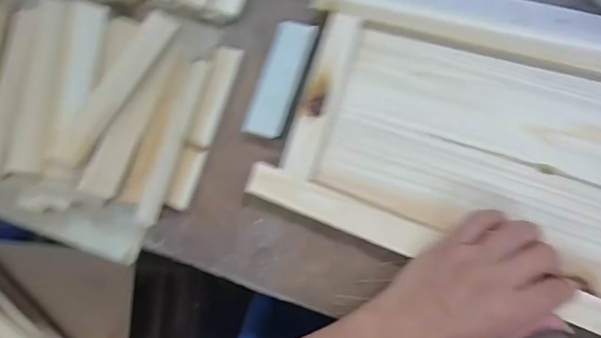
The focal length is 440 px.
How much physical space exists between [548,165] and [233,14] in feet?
1.043

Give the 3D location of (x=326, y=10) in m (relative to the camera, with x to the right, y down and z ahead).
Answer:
(0.024, -0.146, 0.408)

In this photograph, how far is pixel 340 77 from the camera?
0.400 meters

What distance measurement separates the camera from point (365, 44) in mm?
403

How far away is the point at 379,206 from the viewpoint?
39.1 centimetres

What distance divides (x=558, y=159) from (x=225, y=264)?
12.19 inches

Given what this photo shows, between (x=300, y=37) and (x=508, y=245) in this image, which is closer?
(x=508, y=245)

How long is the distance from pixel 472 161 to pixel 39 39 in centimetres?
40.3

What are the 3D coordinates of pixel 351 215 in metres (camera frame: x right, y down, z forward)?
(0.044, 0.041, 0.387)

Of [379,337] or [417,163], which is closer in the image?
[379,337]

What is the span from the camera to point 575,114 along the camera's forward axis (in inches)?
15.33

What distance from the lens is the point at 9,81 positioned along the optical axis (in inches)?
15.73

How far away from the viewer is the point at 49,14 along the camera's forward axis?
0.398 m

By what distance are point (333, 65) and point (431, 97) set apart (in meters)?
0.093

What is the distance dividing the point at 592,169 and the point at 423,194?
14.7 centimetres

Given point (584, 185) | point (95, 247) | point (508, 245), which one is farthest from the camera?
point (95, 247)

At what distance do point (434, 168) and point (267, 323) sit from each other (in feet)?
0.862

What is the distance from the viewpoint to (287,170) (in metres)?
0.390

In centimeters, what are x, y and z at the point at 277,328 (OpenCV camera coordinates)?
(-2.7, 18.6, 51.6)

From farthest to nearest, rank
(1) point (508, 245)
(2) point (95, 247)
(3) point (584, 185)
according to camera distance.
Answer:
1. (2) point (95, 247)
2. (3) point (584, 185)
3. (1) point (508, 245)

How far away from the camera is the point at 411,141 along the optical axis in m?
0.401

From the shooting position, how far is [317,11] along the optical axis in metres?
0.413

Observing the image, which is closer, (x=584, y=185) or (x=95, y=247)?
(x=584, y=185)
